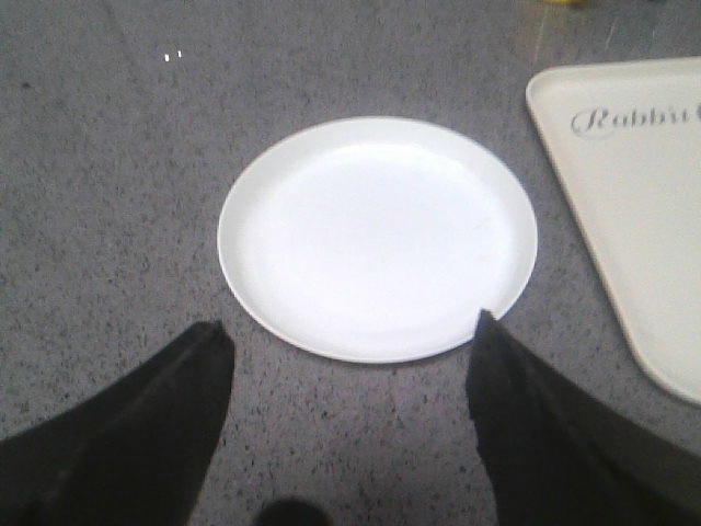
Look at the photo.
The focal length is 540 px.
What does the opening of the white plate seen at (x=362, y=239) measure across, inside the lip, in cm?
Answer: Around 17.2 cm
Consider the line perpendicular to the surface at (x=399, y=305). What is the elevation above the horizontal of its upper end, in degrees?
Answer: Around 88°
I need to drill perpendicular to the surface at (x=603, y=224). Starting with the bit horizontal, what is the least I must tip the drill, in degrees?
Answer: Around 88°
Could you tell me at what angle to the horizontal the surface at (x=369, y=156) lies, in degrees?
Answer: Around 19°
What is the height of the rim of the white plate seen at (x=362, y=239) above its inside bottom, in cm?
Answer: Around 1.7 cm
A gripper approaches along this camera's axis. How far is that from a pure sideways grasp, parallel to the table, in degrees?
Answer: Around 54°
